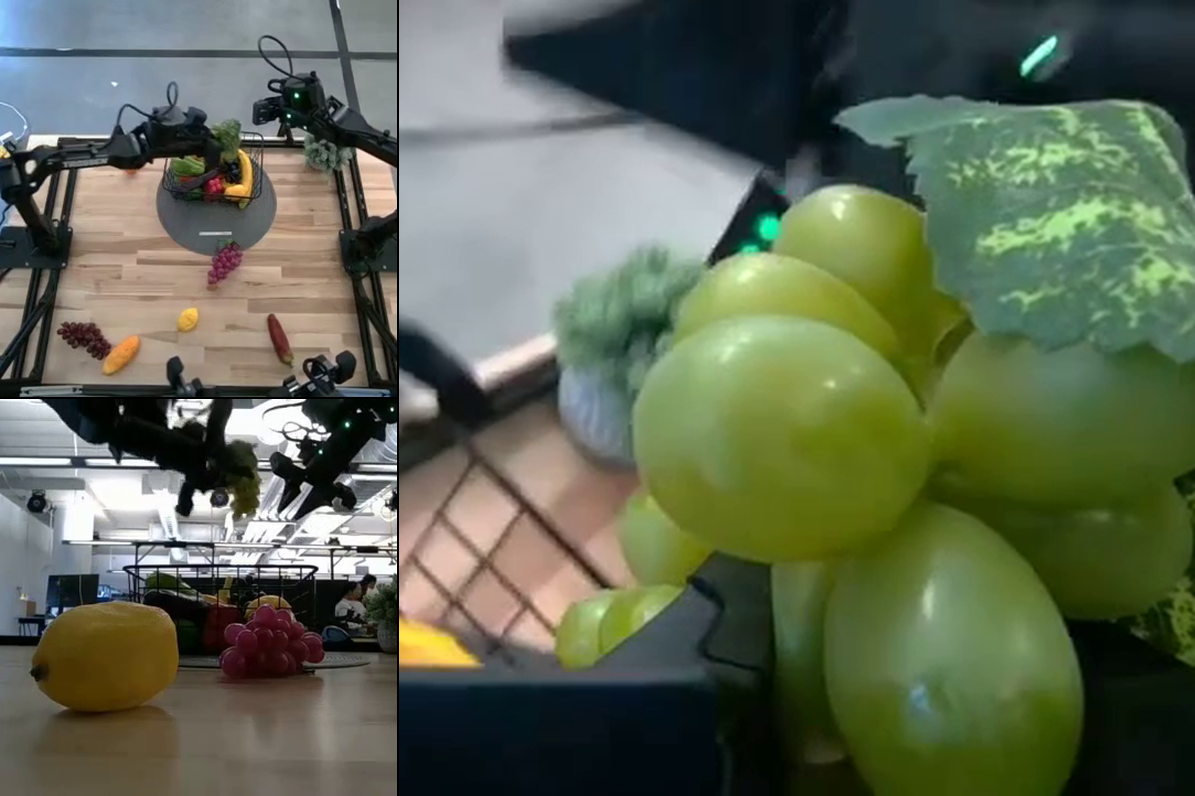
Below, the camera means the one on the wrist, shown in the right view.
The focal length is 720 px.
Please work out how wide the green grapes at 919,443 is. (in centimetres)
2.9 cm
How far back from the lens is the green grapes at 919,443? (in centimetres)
6.8 cm
